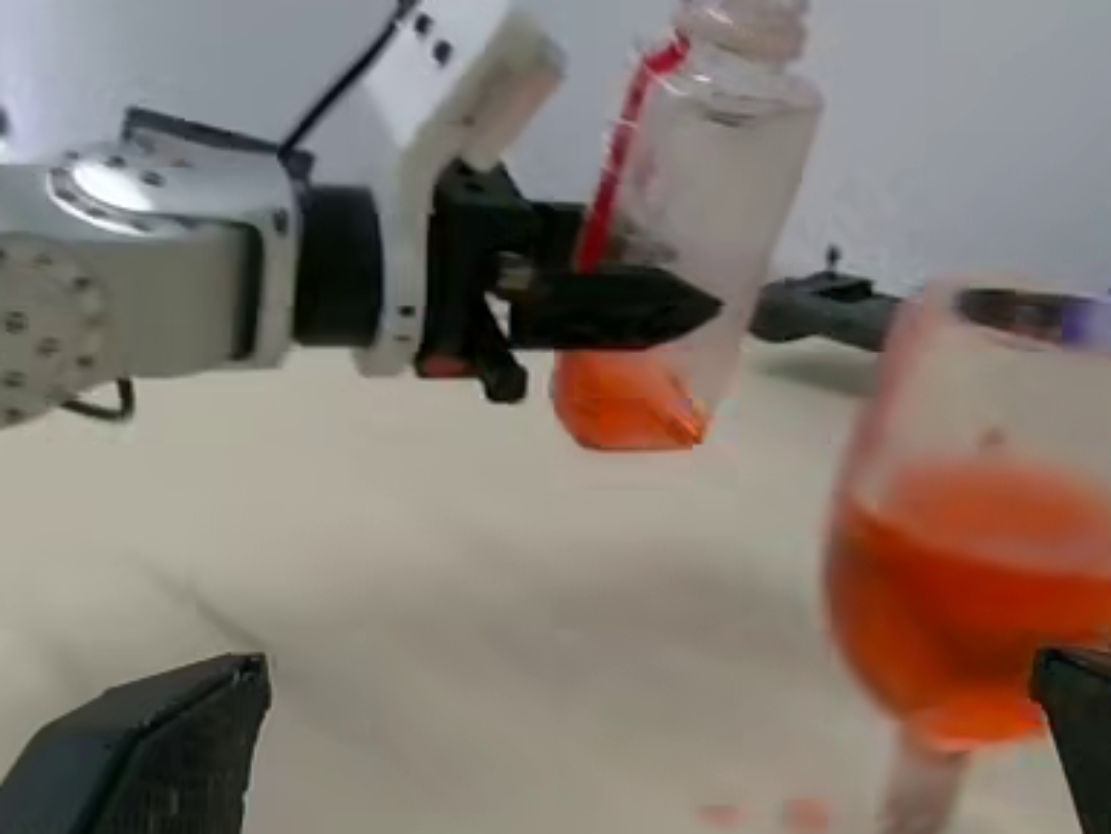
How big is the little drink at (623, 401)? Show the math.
Actual span ≈ 5.2 cm
Edge pixels: (552, 401), (691, 401)
Apparent span = 691 − 552 = 139 px
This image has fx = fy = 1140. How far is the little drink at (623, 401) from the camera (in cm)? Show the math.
Depth = focal length × actual span ÷ apparent span = 1140 × 5.2 ÷ 139 = 42.6 cm
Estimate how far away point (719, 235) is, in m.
0.388
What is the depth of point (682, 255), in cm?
38.9
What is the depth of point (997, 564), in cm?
22.5
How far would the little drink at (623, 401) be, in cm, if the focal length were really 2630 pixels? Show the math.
Depth = focal length × actual span ÷ apparent span = 2630 × 5.2 ÷ 139 = 98.4 cm
